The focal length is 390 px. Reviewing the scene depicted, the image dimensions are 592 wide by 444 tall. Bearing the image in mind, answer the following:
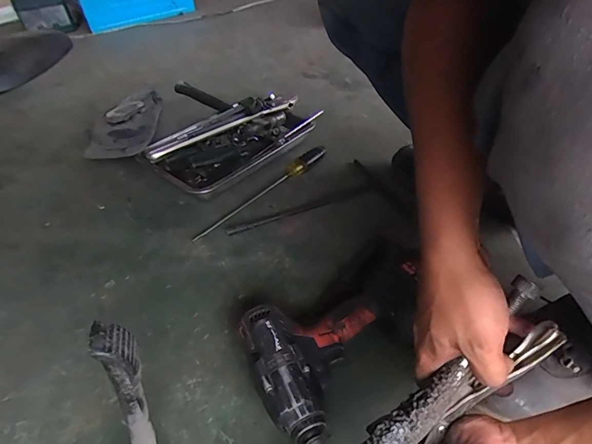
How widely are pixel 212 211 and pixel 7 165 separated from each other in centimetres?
59.0

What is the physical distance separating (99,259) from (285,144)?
42.1 centimetres

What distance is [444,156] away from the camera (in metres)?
0.30

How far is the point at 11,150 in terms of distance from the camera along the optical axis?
1014mm

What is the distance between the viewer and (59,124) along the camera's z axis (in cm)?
110.5

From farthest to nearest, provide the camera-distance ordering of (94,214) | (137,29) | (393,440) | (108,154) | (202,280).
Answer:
1. (137,29)
2. (108,154)
3. (94,214)
4. (202,280)
5. (393,440)

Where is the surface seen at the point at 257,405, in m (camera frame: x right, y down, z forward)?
(-0.045, 0.216, 0.463)

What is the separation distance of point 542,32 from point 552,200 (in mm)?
64

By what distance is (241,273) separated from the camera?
0.63 meters

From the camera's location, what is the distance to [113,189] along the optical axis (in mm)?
827

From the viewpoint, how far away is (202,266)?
651mm

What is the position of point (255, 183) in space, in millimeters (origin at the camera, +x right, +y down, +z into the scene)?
(-84, -79, 820)

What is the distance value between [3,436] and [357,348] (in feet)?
1.41

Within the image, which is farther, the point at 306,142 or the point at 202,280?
the point at 306,142

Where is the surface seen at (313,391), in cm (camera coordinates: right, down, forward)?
(1.8, 17.8, 41.3)

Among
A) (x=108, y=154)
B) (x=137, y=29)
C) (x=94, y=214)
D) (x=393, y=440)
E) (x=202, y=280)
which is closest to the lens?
(x=393, y=440)

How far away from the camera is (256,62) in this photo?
4.465 feet

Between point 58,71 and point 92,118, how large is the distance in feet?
1.56

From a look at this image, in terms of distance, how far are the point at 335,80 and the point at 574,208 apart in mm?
1073

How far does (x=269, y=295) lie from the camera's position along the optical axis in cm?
58.8

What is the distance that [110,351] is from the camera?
1.027 feet

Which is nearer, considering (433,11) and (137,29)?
(433,11)

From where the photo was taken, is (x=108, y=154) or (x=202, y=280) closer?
(x=202, y=280)
